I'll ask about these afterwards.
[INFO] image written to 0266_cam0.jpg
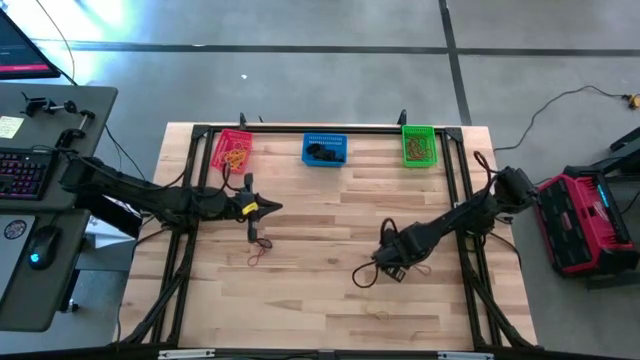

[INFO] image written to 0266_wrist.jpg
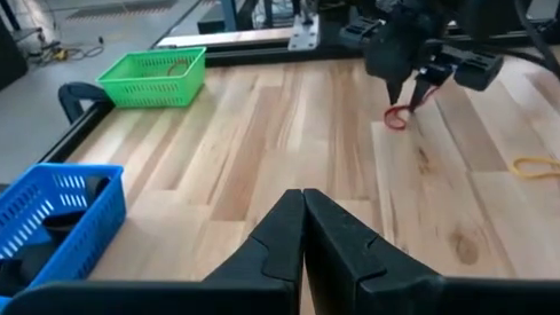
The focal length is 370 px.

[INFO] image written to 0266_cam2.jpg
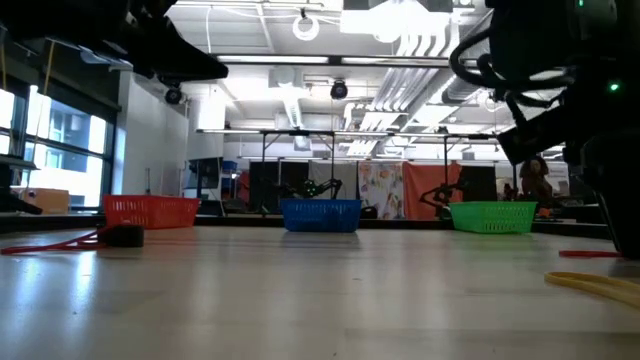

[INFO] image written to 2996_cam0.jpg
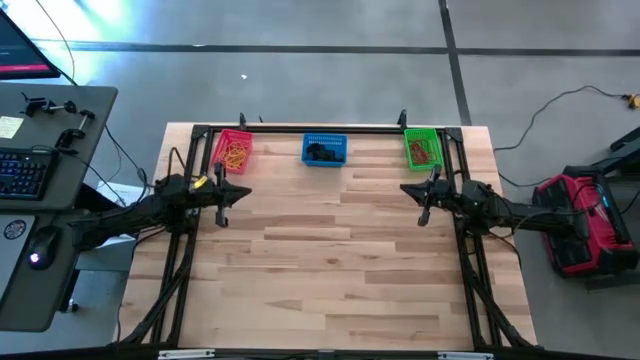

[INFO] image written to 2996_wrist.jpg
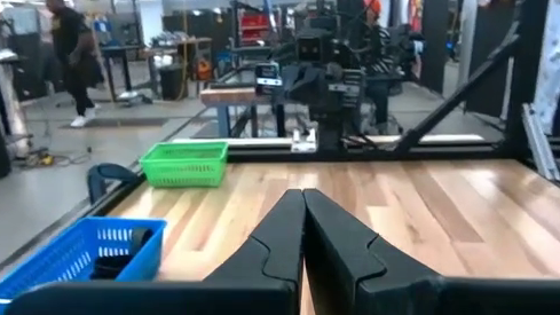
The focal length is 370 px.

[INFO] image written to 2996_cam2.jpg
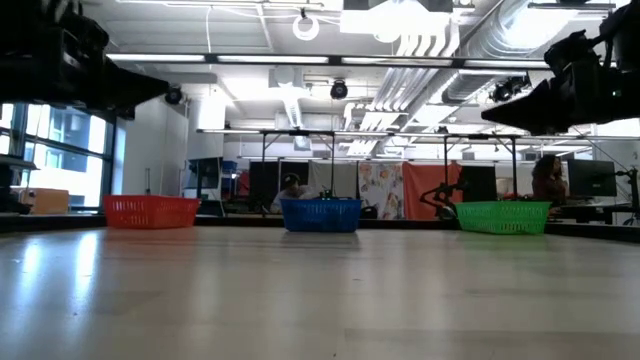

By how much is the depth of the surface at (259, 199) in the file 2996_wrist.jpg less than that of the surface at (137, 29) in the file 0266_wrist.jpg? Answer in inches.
125.8 inches

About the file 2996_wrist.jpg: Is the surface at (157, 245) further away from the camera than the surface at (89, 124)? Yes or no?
no

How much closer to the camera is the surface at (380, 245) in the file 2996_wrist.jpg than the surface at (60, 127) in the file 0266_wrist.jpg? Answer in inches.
92.2 inches

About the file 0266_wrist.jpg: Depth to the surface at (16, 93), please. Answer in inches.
116.3 inches

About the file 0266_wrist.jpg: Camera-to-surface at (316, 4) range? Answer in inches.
23.8 inches

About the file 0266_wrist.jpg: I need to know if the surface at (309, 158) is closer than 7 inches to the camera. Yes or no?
no

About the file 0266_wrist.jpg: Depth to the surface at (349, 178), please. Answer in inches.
15.9 inches

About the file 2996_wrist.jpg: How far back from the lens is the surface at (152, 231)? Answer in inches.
17.1 inches

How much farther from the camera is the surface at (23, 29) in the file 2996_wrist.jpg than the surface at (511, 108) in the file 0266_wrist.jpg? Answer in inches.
144.9 inches

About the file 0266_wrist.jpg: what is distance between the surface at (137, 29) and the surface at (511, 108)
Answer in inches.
157.8 inches

